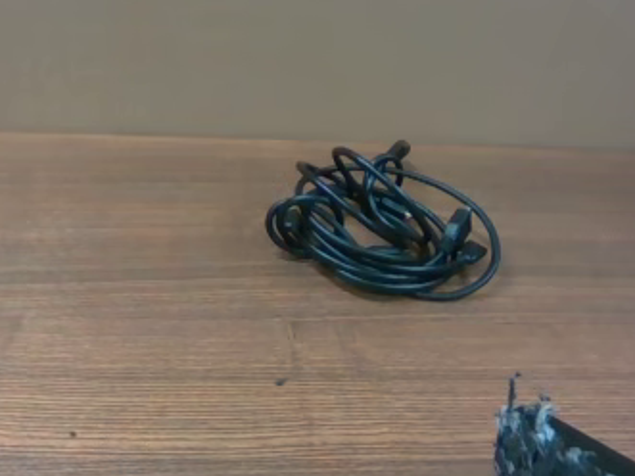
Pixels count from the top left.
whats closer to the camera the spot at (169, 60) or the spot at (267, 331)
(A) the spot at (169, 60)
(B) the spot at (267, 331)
(B)
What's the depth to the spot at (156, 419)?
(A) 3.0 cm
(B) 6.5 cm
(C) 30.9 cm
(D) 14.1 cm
(C)
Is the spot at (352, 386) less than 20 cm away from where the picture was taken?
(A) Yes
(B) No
(B)
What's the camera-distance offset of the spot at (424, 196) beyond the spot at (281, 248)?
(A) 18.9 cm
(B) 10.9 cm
(B)
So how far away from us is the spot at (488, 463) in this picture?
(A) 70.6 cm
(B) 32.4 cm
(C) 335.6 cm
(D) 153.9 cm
(B)
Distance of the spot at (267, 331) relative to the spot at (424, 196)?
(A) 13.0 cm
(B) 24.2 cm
(B)
